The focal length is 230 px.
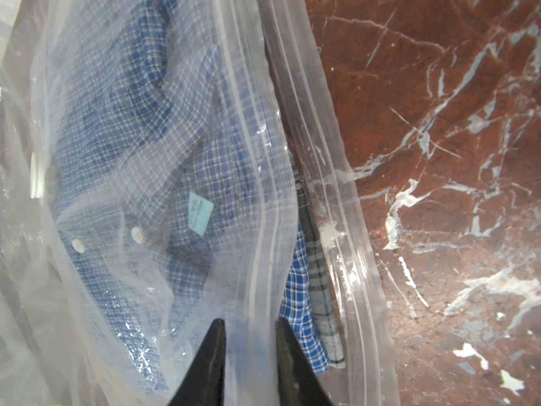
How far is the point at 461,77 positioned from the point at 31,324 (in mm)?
586

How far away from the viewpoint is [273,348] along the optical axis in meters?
0.106

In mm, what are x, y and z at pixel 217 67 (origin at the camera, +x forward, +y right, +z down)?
(116, -28, -66)

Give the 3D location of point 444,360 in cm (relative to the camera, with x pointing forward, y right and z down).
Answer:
(14.6, 10.4, 8.9)

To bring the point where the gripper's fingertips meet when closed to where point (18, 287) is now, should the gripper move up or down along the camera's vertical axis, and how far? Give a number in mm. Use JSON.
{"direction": "down", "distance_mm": 79}

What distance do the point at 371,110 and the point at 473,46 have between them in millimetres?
49

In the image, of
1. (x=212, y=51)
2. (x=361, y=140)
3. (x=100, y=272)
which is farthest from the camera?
(x=100, y=272)

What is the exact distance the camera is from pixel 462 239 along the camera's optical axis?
0.133 meters

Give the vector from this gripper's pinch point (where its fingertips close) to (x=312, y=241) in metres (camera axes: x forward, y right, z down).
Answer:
(0.063, 0.036, -0.025)

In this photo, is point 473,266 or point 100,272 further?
point 100,272

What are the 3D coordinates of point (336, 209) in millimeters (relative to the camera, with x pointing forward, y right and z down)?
(151, 42, 4)

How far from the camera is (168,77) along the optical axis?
117 mm

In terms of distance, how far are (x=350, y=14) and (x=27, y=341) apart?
1.987 ft

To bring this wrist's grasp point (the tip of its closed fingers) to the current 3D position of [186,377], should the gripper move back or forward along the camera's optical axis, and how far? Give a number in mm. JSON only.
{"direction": "back", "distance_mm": 31}

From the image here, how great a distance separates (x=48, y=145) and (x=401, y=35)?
27.5cm

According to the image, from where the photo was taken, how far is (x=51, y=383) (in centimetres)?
34.8

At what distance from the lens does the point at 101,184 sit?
14.5cm

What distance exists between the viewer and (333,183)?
14.9 centimetres

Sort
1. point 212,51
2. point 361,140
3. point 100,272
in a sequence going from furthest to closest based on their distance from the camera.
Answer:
point 100,272, point 361,140, point 212,51

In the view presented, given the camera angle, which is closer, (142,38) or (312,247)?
(142,38)

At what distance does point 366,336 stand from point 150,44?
8.34 inches

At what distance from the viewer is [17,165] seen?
0.281 meters

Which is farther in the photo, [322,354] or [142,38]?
[322,354]

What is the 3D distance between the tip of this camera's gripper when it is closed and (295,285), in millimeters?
41

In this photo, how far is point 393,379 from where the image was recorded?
157mm

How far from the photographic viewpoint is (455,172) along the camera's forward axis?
5.07 inches

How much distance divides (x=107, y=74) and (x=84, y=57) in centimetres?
3.8
